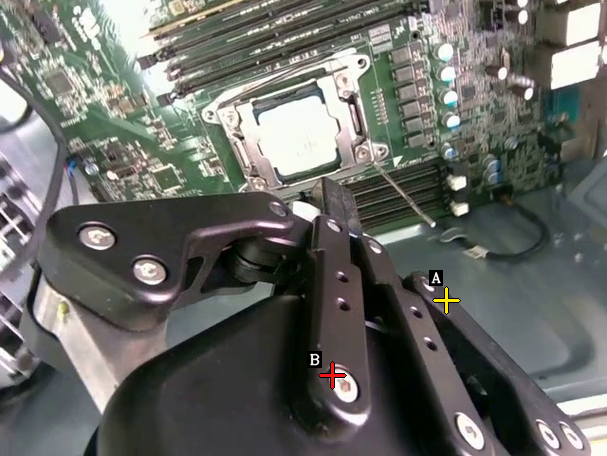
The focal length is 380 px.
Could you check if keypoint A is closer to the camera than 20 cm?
Yes.
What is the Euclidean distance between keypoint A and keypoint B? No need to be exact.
6 cm.
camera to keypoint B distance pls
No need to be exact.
6 cm.
